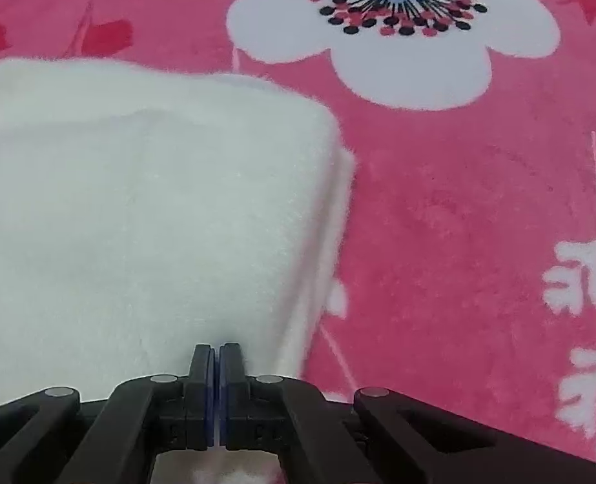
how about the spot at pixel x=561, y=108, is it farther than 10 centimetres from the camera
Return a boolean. True
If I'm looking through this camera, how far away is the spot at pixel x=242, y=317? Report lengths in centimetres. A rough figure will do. Around 15 centimetres.
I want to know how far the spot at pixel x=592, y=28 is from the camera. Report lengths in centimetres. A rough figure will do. Roughly 30 centimetres.
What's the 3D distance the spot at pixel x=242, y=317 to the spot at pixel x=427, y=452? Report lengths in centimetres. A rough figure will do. Estimated: 9 centimetres.
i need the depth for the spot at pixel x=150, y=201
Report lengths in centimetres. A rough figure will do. Around 18 centimetres.
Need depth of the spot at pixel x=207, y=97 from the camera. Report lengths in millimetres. Estimated at 209 millimetres.
